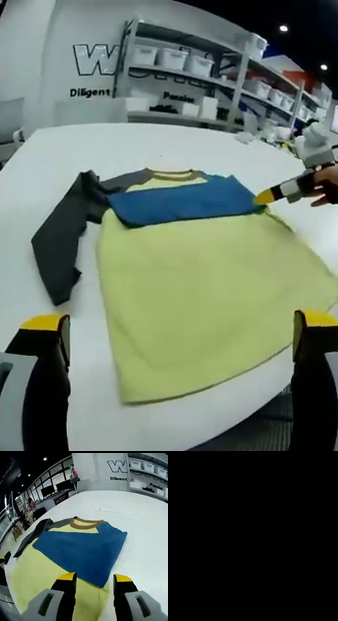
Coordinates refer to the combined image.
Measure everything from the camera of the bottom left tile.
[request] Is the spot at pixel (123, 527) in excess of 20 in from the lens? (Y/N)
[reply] N
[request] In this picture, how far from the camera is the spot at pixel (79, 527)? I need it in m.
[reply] 0.260 m
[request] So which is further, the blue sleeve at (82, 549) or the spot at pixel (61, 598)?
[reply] the blue sleeve at (82, 549)
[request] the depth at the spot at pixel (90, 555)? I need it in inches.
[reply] 6.6 in
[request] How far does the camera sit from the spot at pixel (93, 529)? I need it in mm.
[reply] 237 mm
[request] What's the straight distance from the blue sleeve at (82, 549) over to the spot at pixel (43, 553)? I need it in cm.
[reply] 13.6 cm
